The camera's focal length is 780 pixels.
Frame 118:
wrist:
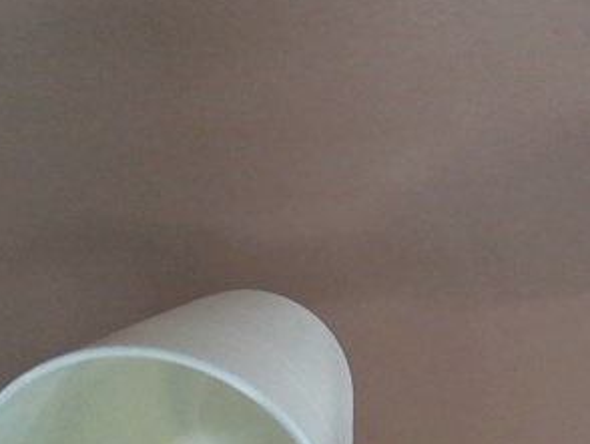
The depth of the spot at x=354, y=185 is 289 mm.
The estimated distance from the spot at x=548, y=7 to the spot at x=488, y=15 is 21 mm.
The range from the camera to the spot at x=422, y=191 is 289 mm.
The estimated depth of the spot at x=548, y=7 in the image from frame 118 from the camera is 262 mm.
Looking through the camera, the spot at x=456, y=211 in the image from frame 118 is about 292 mm away.
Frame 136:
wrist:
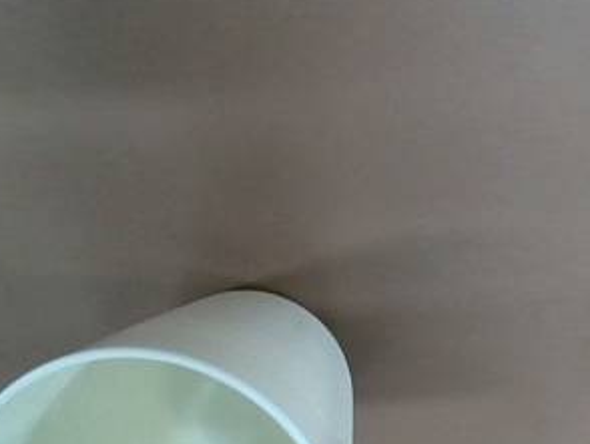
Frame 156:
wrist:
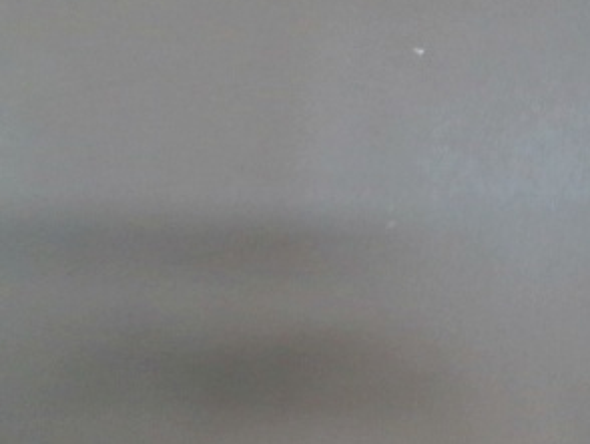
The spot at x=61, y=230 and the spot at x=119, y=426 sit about 117 mm from each other.
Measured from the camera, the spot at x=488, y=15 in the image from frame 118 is 264 mm away.
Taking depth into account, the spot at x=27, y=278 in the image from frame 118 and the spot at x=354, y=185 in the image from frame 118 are 128 mm apart.
